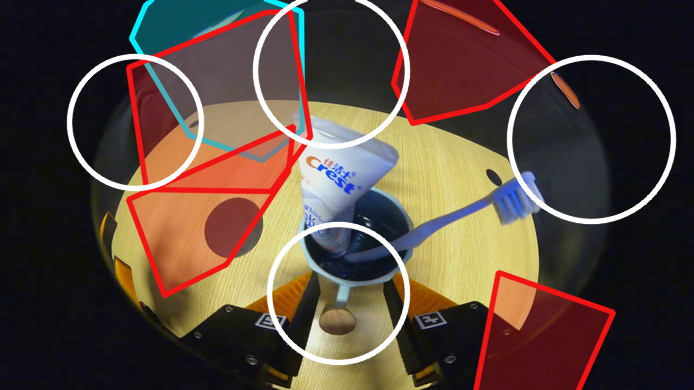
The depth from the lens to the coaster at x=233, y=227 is 18 centimeters.
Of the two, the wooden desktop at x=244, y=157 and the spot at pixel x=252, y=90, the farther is the spot at pixel x=252, y=90.
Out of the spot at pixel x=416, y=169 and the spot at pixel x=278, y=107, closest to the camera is the spot at pixel x=416, y=169.
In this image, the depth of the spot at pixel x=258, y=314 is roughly 6 centimeters.
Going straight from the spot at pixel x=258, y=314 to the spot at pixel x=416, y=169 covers 29 centimeters.
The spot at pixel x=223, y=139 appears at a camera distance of 27 centimeters.
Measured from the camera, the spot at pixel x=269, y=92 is 32 centimeters away.
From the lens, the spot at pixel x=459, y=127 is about 30 centimeters away.
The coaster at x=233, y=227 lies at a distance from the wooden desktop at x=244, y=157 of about 14 centimeters.
